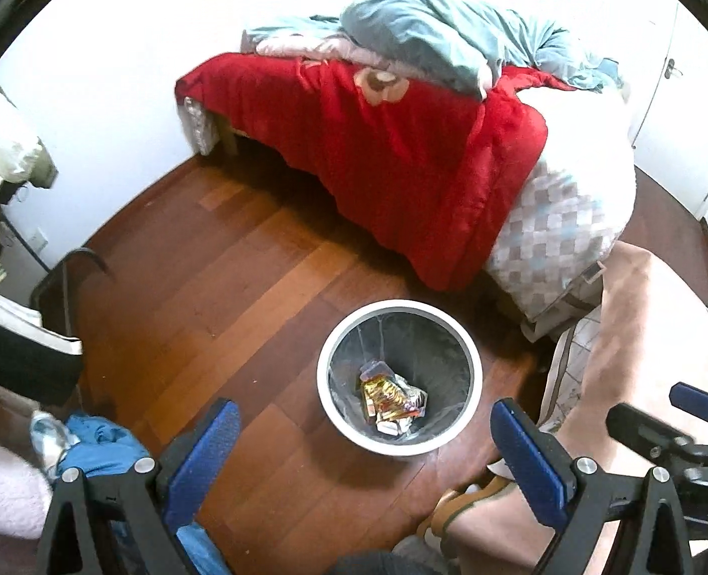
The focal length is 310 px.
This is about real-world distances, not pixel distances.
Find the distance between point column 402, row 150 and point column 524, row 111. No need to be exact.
~11 in

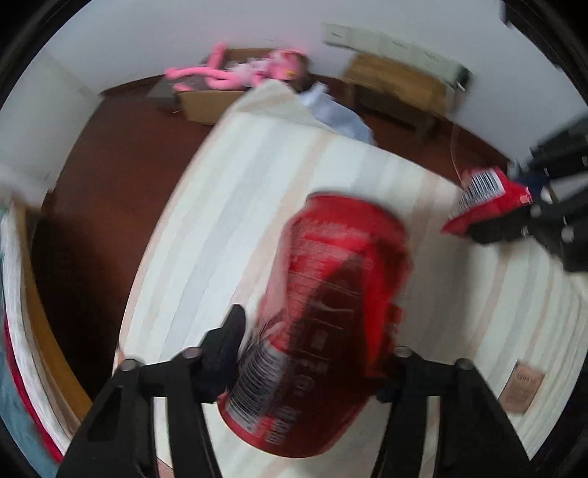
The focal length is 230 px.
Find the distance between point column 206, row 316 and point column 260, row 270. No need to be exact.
~2 in

